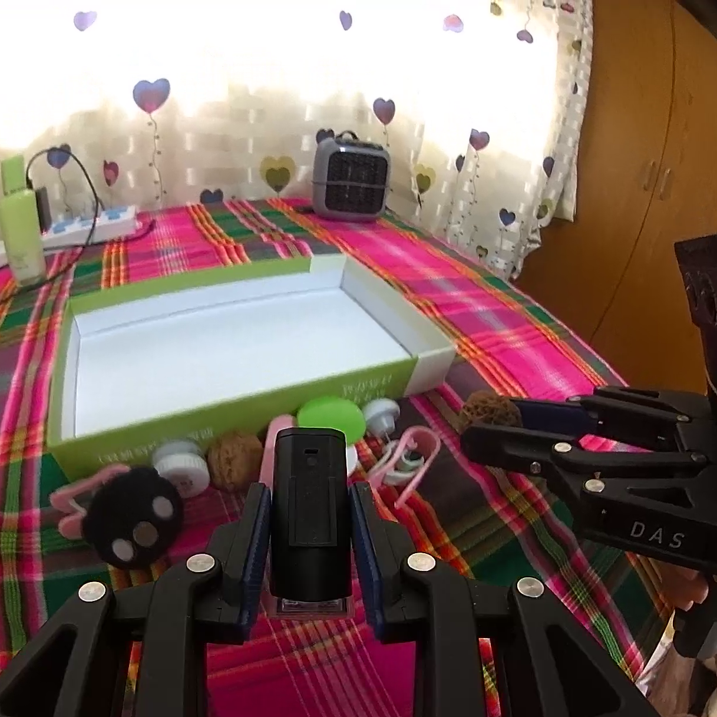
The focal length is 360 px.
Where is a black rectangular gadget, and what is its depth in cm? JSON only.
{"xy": [309, 513], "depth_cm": 10.8}
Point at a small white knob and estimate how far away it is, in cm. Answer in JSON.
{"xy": [383, 413], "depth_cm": 19.3}
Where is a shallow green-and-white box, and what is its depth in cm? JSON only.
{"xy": [244, 407], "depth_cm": 17.1}
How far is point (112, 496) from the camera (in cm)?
12.7
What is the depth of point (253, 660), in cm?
11.5
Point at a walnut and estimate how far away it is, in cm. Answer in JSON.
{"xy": [234, 460], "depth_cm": 16.0}
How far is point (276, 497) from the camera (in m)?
0.113
